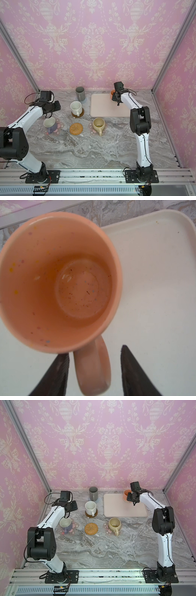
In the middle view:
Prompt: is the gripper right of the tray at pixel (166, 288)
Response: nope

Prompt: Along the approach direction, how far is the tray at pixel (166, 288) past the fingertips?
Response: about 7.8 cm

